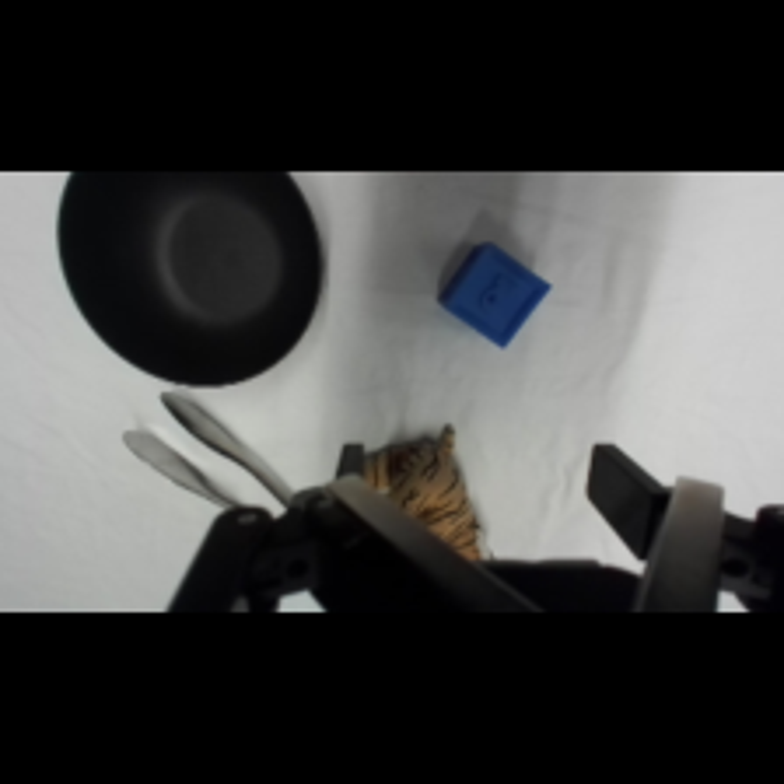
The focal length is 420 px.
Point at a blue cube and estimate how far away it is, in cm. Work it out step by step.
Position in the image: (491, 292)
Opposite edges: (462, 271), (527, 318)
Apparent size = √((527 - 462)² + (318 - 271)²) = 80 px
Real size ≈ 6.0 cm
Distance = focal length · real size / apparent size = 420 · 6.0 / 80 = 31.5 cm
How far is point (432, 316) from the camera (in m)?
0.36
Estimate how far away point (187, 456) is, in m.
0.39
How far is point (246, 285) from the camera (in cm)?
34.6
